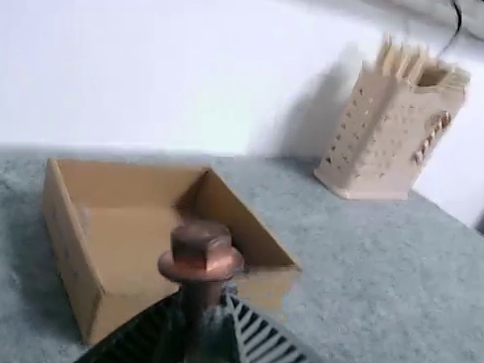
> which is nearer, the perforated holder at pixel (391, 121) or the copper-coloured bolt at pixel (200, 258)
copper-coloured bolt
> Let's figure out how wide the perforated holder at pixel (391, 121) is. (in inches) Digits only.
5.0
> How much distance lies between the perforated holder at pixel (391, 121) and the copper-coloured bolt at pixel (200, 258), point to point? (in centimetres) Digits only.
49.0
